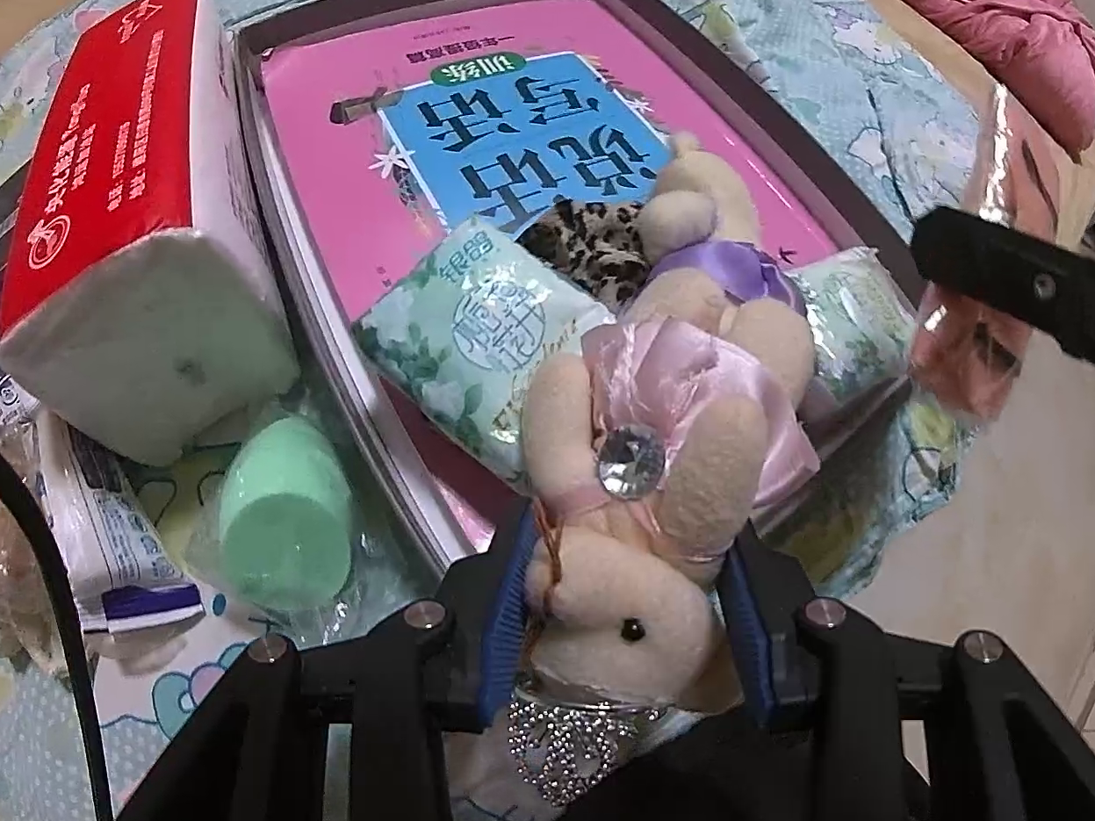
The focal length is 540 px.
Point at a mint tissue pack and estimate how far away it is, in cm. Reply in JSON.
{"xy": [475, 349], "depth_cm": 13.1}
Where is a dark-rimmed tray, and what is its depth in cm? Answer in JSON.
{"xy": [750, 105], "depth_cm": 25.0}
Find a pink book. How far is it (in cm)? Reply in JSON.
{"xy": [475, 103], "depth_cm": 22.2}
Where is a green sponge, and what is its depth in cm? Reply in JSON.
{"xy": [286, 533], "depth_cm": 11.4}
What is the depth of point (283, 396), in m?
0.157
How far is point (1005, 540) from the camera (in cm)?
81.3
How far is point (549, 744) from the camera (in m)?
0.129
